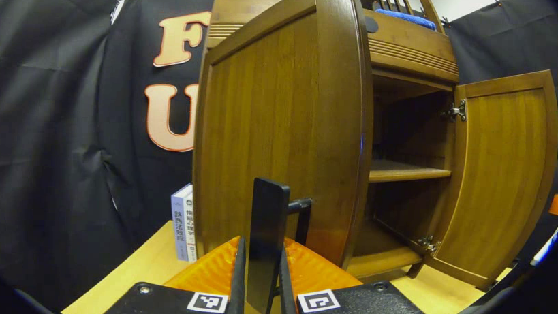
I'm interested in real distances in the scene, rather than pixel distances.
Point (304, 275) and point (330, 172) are 7.2 centimeters apart.
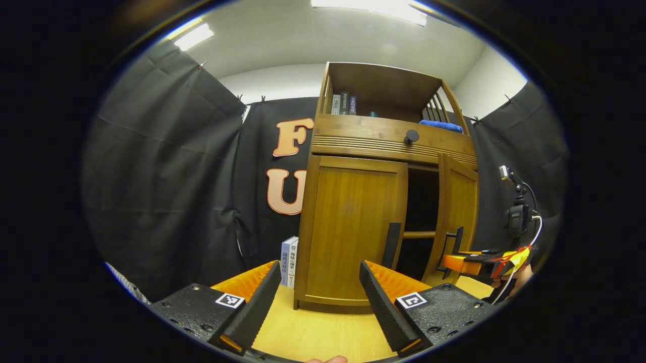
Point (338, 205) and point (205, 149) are 83.0 centimeters apart.
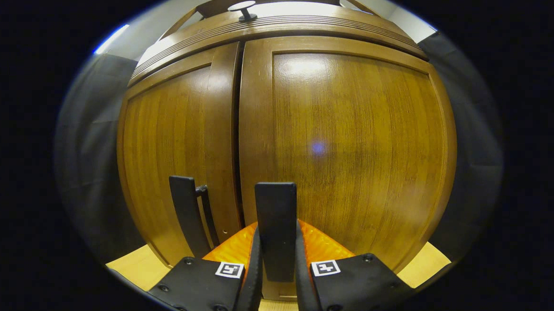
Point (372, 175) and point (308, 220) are 8.8 centimeters apart.
